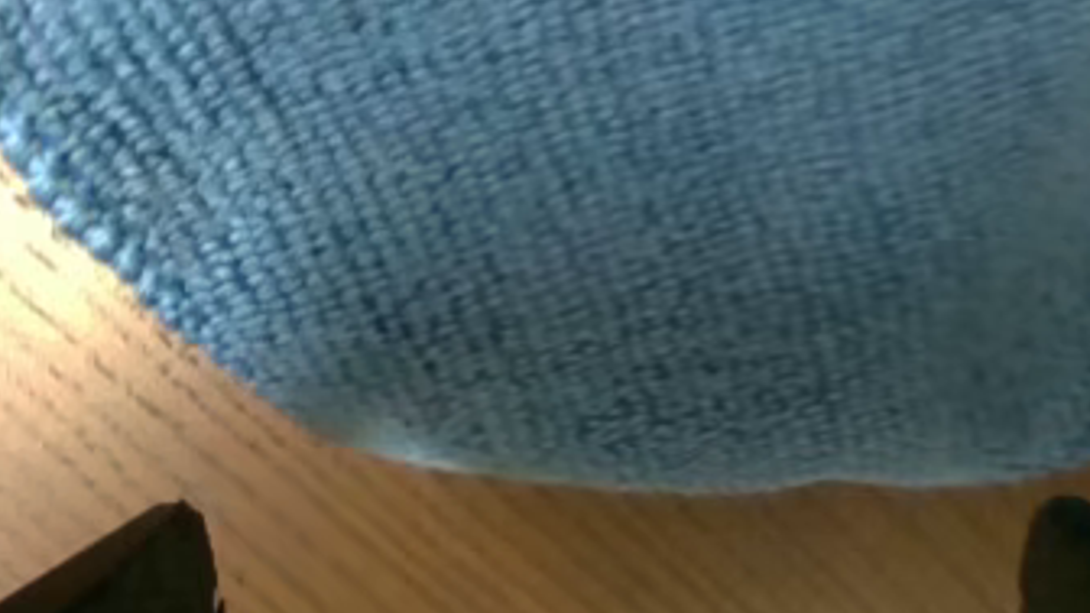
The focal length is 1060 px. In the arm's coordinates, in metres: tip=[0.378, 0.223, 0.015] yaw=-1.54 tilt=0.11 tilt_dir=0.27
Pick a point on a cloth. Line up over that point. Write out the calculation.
Cloth: pixel (754, 53)
Going straight down, the gripper lands at: (609, 436)
Gap right in the picture ≈ 0.013 m
Gap up in the picture ≈ 0.044 m
Picture right, in the arm's axes = (cos(yaw), sin(yaw)) = (cos(-1.54), sin(-1.54)) = (0.031, -1.000)
Picture up, in the arm's axes = (-sin(yaw), cos(yaw)) = (1.000, 0.031)
Move = gap right × picture right + gap up × picture up = 0.013 × (0.031, -1.000) + 0.044 × (1.000, 0.031) = (0.044, -0.012) m
Target = tip + move = (0.378, 0.223) + (0.044, -0.012) = (0.422, 0.211) m
Distance to move = √(0.044² + (-0.012)²) = 0.046 m
Lined up already (within 0.02 m)? 0.046 ≥ 0.02, so no
